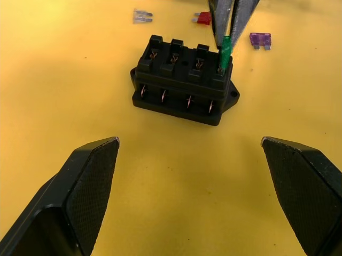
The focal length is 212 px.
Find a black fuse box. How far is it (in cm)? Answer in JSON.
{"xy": [184, 88], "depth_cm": 13.9}
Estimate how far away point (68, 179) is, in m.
0.062
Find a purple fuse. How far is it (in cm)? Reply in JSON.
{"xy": [260, 38], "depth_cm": 19.4}
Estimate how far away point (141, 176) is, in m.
0.131
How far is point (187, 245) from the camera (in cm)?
11.2
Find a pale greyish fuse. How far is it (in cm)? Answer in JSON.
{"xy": [143, 16], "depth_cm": 21.3}
